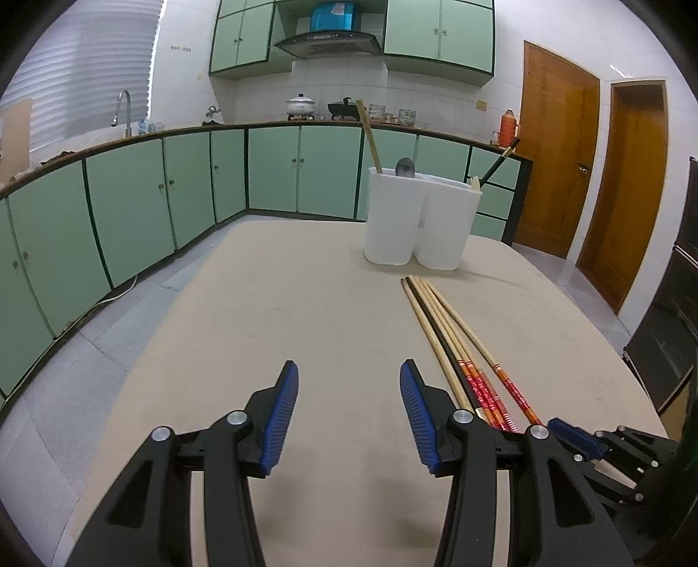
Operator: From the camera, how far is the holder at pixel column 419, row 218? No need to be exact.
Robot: Roughly 0.33 m
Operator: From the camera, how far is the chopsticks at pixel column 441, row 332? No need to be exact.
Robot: Roughly 0.25 m
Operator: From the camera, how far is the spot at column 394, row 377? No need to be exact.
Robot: Roughly 0.20 m
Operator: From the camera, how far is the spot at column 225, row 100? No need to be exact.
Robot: Roughly 1.89 m
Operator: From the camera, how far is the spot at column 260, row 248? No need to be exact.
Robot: Roughly 0.38 m
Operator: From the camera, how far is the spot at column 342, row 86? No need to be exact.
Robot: Roughly 1.81 m
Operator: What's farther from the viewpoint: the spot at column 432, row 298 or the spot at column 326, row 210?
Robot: The spot at column 326, row 210
